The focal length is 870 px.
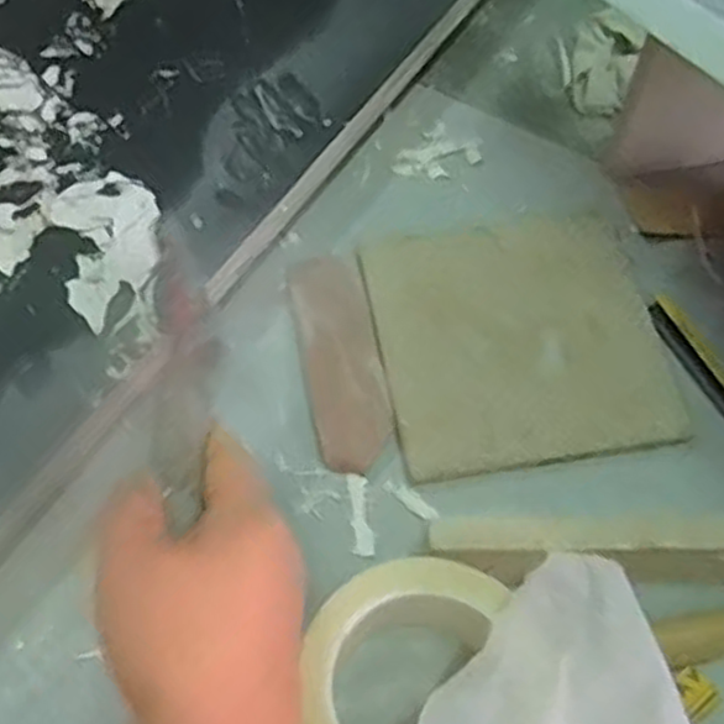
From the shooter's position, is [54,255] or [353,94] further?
[353,94]

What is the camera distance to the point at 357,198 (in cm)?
53.1

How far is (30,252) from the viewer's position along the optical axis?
1.520ft

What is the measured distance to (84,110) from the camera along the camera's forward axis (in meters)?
0.516

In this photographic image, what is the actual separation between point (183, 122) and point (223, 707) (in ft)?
1.156

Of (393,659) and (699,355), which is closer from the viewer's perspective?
(393,659)

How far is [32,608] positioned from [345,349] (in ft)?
0.654

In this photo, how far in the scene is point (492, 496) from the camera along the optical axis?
430mm

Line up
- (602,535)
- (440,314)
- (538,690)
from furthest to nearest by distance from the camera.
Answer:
(440,314) → (602,535) → (538,690)

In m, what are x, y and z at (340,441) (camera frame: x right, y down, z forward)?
(-0.011, 0.041, 0.445)

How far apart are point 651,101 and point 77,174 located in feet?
1.052

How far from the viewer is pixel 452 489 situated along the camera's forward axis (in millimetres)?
432

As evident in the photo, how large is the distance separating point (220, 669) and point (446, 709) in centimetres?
9.2

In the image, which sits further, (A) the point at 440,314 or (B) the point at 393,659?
(A) the point at 440,314

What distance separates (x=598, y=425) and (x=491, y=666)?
164 millimetres

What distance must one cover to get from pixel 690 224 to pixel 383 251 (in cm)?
18.3

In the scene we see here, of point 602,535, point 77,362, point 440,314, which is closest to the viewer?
point 602,535

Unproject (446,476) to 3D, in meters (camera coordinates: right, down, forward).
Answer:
(0.042, 0.057, 0.436)

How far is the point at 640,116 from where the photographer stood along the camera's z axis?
0.497m

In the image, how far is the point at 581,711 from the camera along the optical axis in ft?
1.032

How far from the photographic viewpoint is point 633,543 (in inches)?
14.75

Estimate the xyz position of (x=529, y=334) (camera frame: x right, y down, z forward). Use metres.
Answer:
(0.090, -0.015, 0.472)

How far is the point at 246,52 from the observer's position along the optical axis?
53.9 cm
